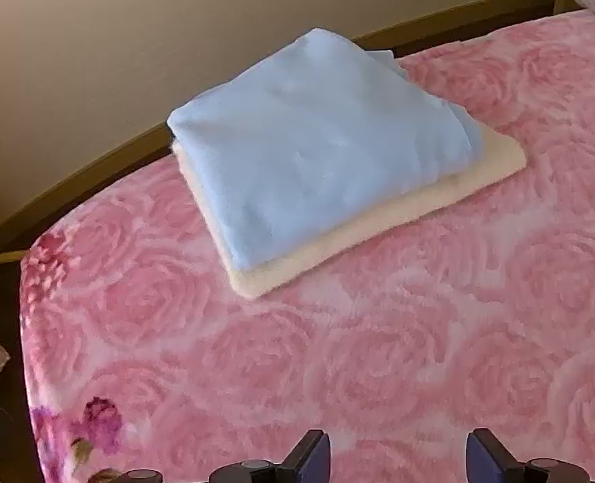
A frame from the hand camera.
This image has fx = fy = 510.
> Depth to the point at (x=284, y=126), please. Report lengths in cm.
48.8
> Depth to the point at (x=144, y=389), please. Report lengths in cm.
45.9
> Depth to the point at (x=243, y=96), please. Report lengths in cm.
52.3
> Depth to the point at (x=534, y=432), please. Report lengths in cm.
35.9
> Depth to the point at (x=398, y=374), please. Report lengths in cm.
41.6
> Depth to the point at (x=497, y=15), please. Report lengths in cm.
154.6
